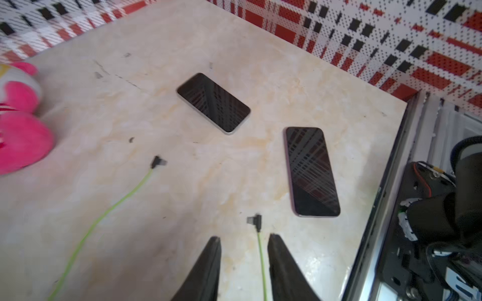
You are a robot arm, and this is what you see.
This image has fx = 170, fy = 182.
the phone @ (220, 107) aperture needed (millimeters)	70
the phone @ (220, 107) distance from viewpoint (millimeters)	329
